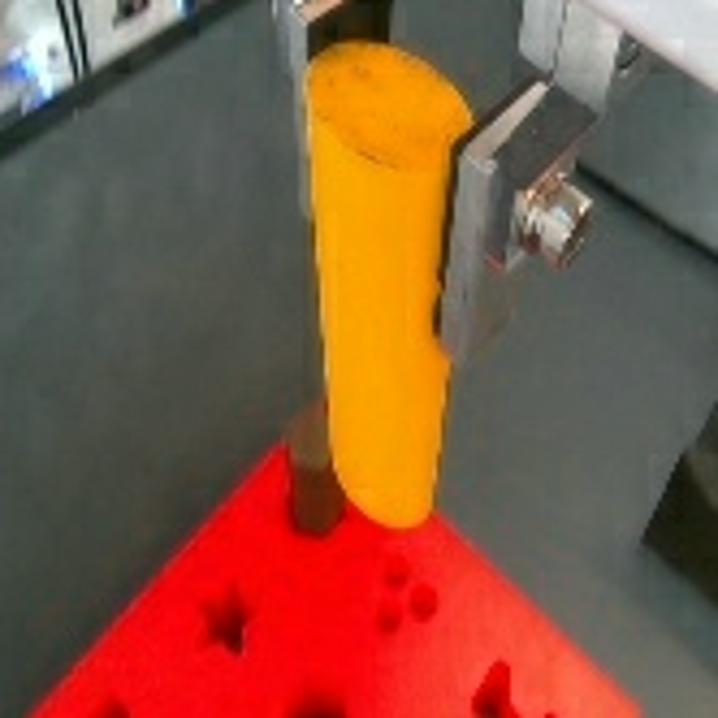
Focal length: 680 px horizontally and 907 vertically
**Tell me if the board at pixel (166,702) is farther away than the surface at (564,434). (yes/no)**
no

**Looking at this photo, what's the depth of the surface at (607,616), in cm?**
41.7 centimetres

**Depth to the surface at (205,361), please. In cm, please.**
44.5 centimetres

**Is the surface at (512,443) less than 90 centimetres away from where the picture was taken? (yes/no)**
yes

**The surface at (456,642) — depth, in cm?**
35.7 centimetres

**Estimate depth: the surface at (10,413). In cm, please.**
38.2 centimetres

